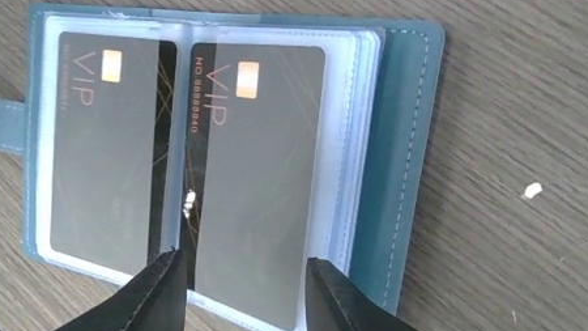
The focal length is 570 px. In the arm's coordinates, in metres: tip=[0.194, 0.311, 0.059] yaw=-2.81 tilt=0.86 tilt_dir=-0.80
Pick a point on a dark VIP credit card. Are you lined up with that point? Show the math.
Dark VIP credit card: at (258, 83)
Spot straight below the gripper: (288, 245)
Gap right in the picture ~ -0.010 m
Gap up in the picture ~ 0.051 m
Picture right, in the arm's axes = (cos(yaw), sin(yaw)) = (cos(-2.81), sin(-2.81)) = (-0.946, -0.326)
Picture up, in the arm's axes = (-sin(yaw), cos(yaw)) = (0.326, -0.946)
Move = gap right * picture right + gap up * picture up = -0.010 * (-0.946, -0.326) + 0.051 * (0.326, -0.946) = (0.026, -0.045) m
Target = tip + move = (0.194, 0.311) + (0.026, -0.045) = (0.220, 0.266) m
Length of the move = sqrt(0.026**2 + (-0.045)**2) = 0.052 m
Lined up (within 0.02 m)? 0.052 >= 0.02, so no
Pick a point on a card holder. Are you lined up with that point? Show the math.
Card holder: at (311, 172)
Spot straight below the gripper: (288, 245)
Gap right in the picture ~ 0.008 m
Gap up in the picture ~ 0.024 m
Picture right, in the arm's axes = (cos(yaw), sin(yaw)) = (cos(-2.81), sin(-2.81)) = (-0.946, -0.326)
Picture up, in the arm's axes = (-sin(yaw), cos(yaw)) = (0.326, -0.946)
Move = gap right * picture right + gap up * picture up = 0.008 * (-0.946, -0.326) + 0.024 * (0.326, -0.946) = (0.000, -0.025) m
Target = tip + move = (0.194, 0.311) + (0.000, -0.025) = (0.194, 0.286) m
Length of the move = sqrt(0.000**2 + (-0.025)**2) = 0.025 m
Lined up (within 0.02 m)? 0.025 >= 0.02, so no
